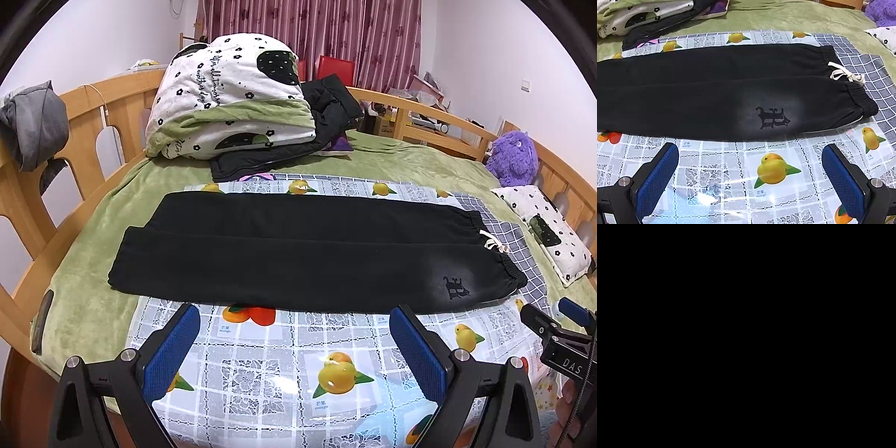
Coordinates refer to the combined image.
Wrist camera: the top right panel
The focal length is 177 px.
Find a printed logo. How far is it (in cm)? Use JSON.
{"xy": [772, 118], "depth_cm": 36.3}
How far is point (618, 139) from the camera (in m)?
0.316
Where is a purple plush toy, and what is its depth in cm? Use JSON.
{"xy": [886, 4], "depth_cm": 79.6}
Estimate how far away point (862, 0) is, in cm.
103.7
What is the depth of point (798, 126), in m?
0.351
